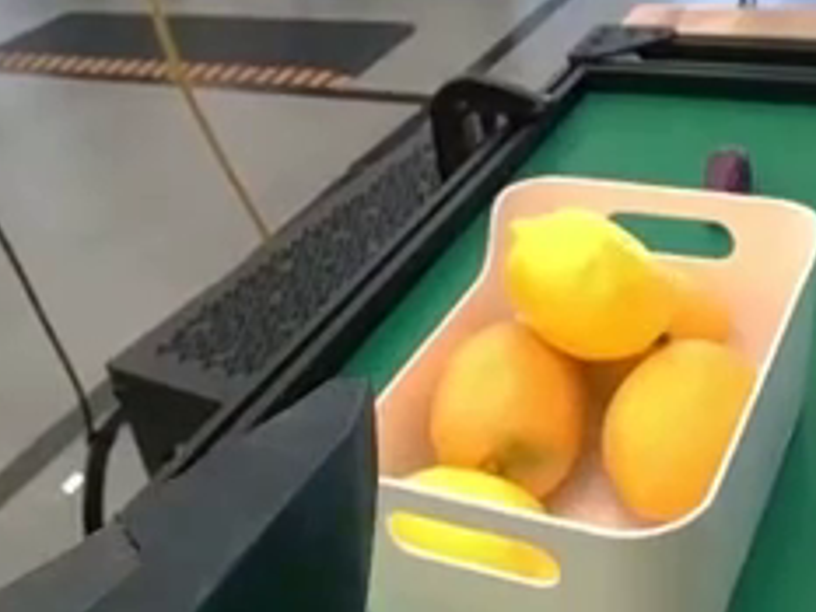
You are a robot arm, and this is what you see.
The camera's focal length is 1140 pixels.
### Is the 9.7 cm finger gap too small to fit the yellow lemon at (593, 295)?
no

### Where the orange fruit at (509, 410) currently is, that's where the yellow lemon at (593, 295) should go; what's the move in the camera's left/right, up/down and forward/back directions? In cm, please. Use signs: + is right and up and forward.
[-3.0, -4.1, -0.3]

